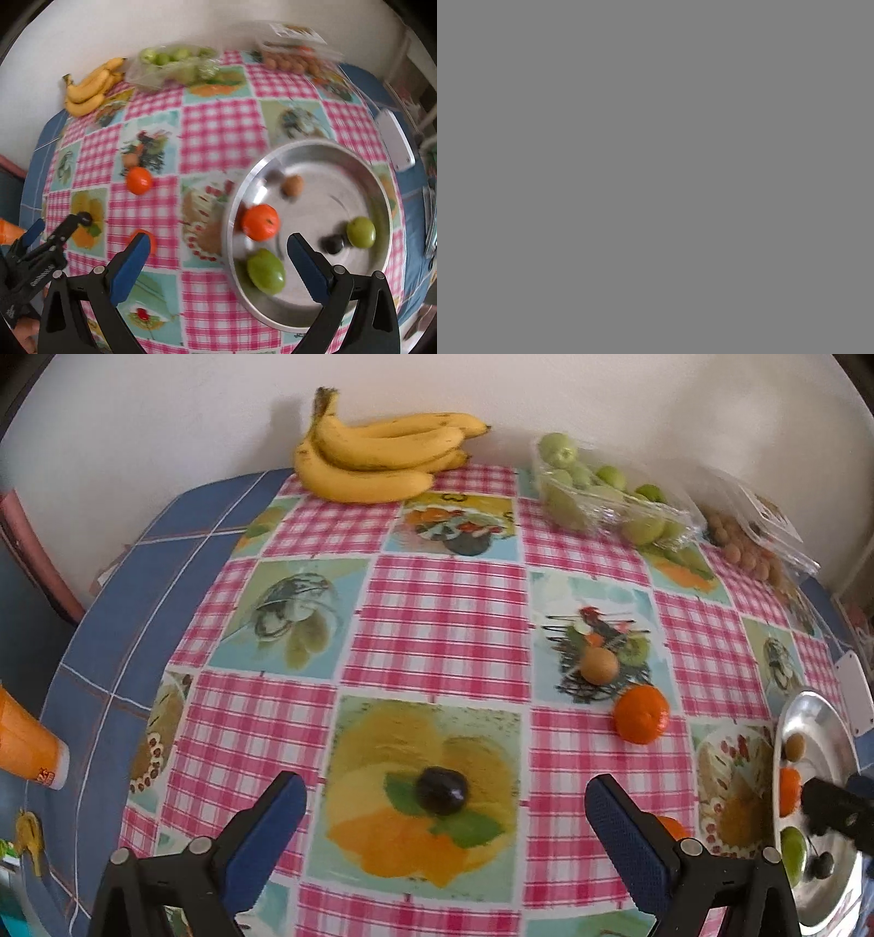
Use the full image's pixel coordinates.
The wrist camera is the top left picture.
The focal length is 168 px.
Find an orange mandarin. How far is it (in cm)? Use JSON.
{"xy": [261, 222], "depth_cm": 15.7}
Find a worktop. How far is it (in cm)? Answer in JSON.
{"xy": [218, 131], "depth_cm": 23.3}
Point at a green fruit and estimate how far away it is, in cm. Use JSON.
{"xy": [266, 271], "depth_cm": 14.4}
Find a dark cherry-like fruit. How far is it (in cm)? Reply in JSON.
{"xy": [333, 243], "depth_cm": 15.1}
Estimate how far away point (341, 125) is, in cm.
21.2
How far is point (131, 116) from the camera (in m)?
0.269
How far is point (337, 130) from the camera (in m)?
0.211
